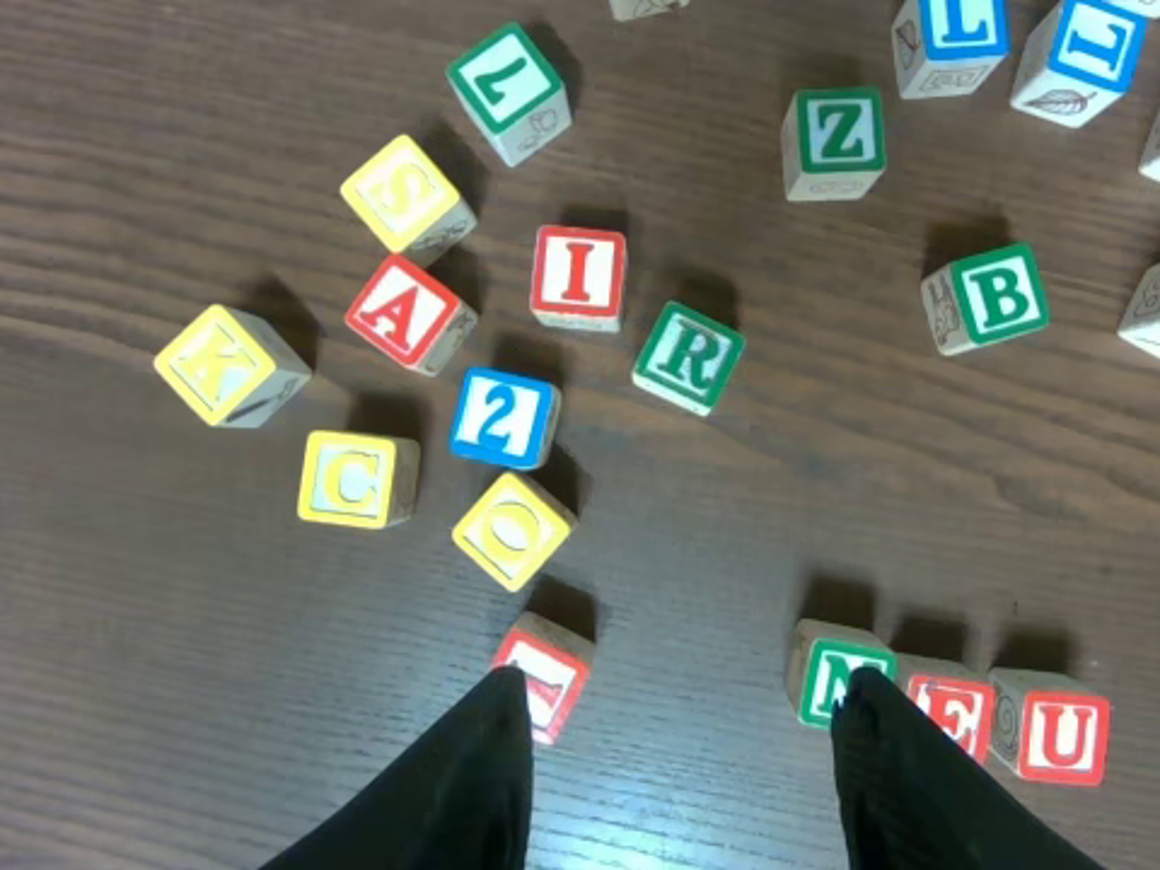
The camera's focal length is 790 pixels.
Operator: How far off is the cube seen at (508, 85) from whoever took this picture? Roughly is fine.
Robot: 26 centimetres
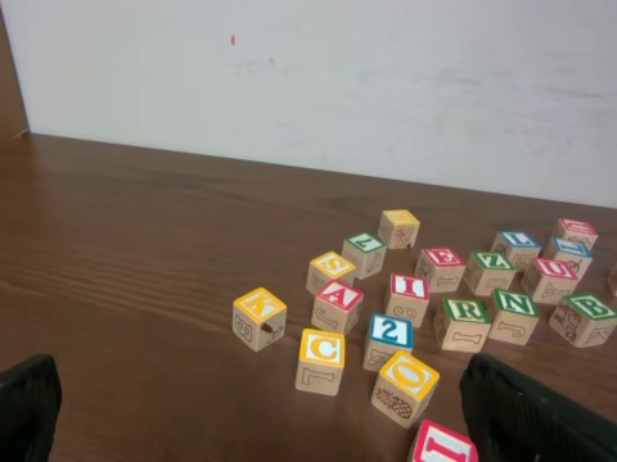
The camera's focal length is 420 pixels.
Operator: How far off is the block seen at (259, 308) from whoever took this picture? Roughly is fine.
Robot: 31 centimetres
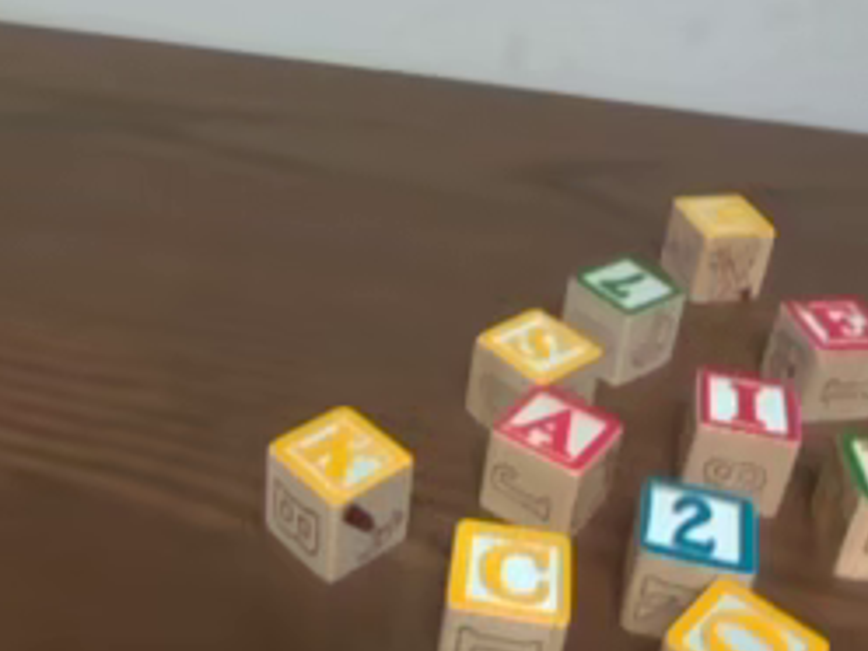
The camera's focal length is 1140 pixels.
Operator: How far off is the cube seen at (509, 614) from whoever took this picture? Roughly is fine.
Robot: 27 centimetres
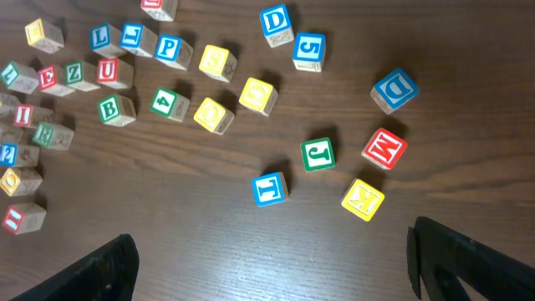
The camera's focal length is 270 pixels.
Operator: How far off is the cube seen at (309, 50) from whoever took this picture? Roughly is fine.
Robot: 28 centimetres
